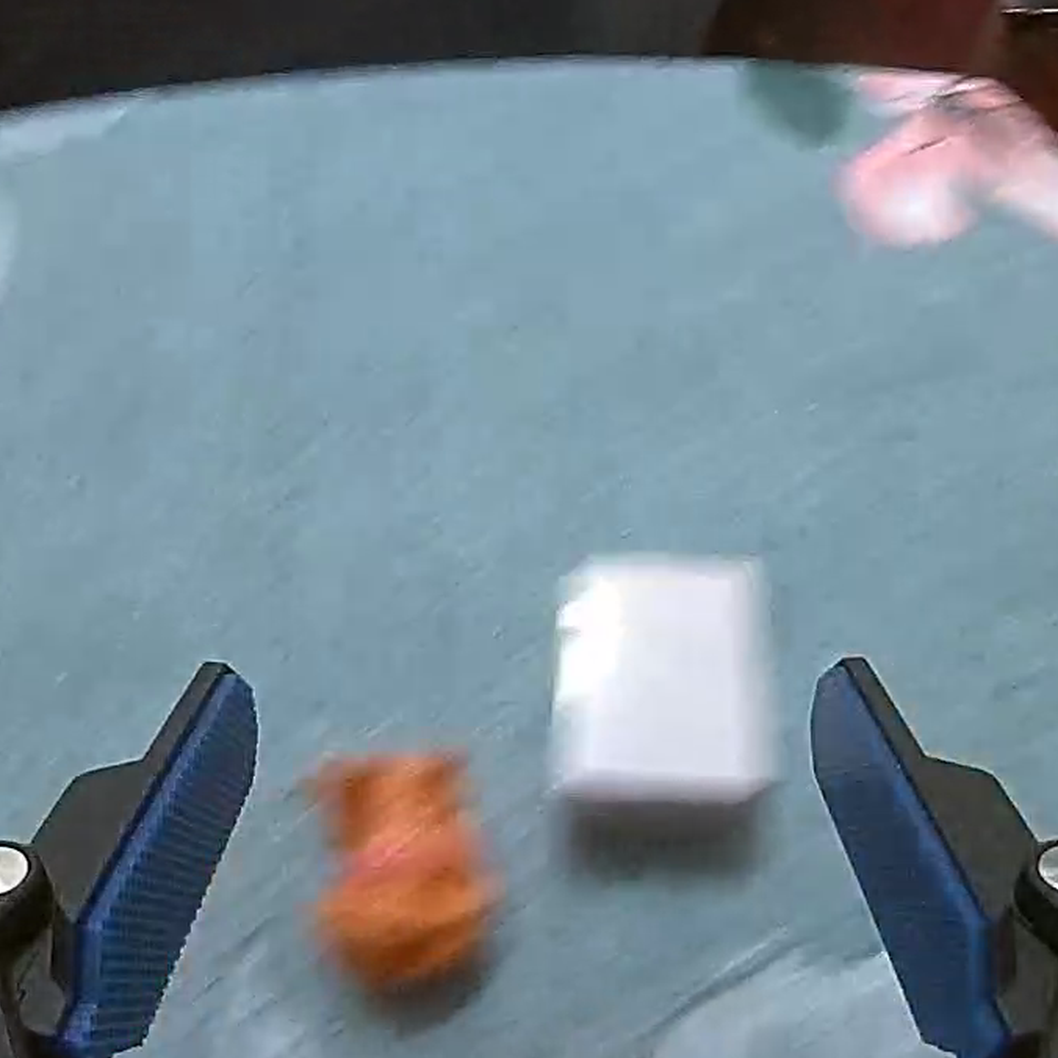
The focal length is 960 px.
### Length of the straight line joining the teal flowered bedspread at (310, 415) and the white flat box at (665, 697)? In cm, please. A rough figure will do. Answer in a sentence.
The Euclidean distance from the teal flowered bedspread to the white flat box measures 12 cm.

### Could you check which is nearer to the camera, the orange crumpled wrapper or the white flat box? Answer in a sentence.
For the orange crumpled wrapper versus the white flat box, closer to the camera is the orange crumpled wrapper.

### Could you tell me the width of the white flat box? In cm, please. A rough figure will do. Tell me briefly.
The white flat box is approximately 4 cm in width.

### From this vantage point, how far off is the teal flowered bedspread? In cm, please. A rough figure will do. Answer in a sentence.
The depth at the teal flowered bedspread is 24 cm.

